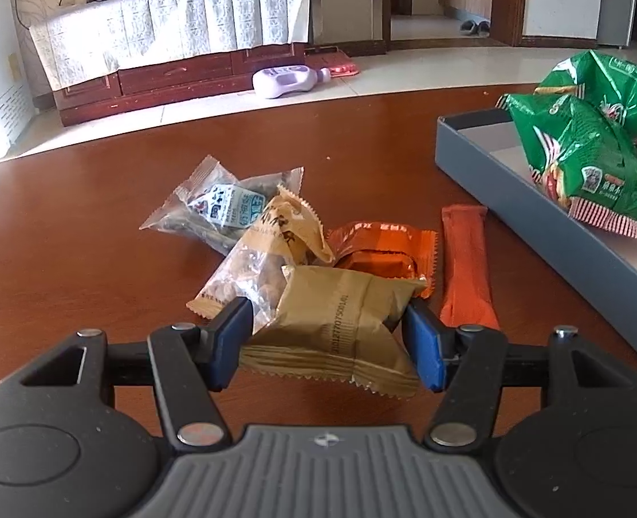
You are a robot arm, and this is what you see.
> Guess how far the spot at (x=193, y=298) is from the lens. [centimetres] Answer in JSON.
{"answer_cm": 23.8}
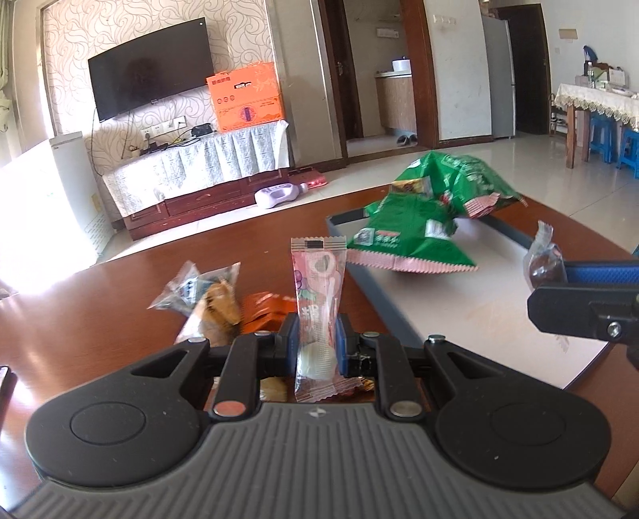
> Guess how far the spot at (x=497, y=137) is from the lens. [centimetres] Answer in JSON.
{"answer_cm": 274.1}
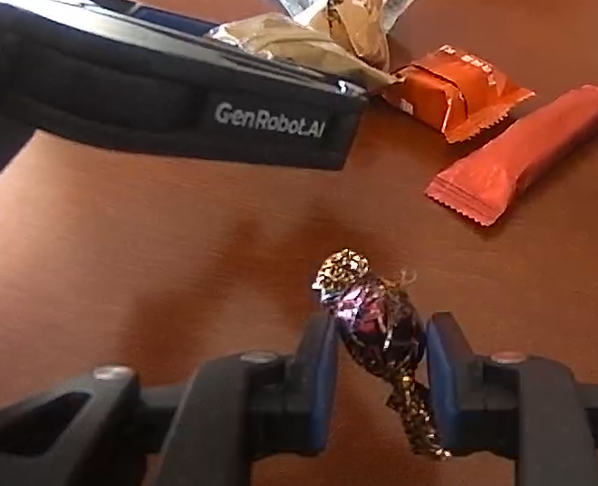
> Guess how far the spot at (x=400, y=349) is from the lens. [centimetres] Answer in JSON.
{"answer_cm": 13.2}
